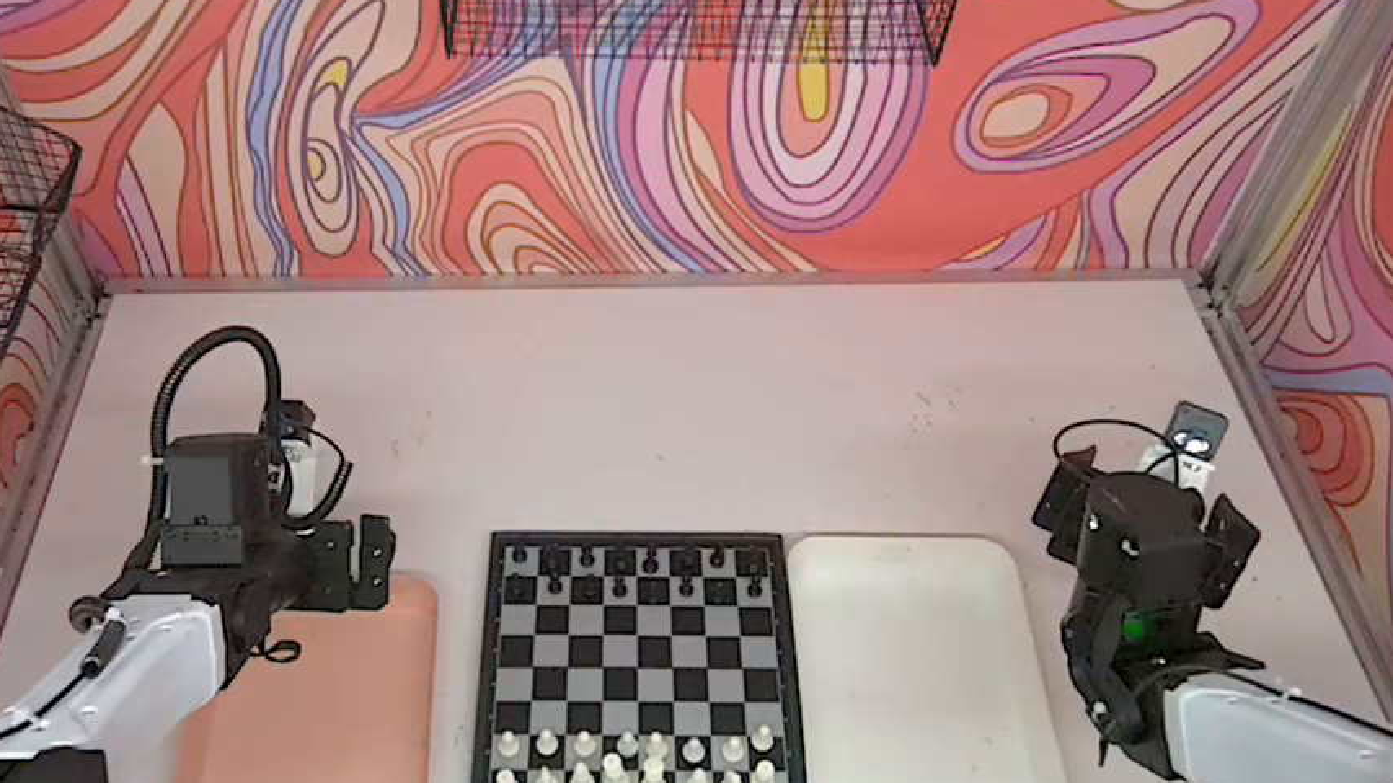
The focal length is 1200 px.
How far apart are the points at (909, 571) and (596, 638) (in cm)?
27.2
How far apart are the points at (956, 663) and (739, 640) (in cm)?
18.7
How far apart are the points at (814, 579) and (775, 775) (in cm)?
19.3
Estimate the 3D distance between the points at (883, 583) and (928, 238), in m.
0.413
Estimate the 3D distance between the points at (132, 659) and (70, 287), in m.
0.776
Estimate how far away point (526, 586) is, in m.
0.981
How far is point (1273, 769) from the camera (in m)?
0.585
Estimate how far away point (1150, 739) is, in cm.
67.5
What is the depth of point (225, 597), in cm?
66.0
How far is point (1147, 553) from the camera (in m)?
0.684
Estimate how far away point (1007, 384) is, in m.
1.156
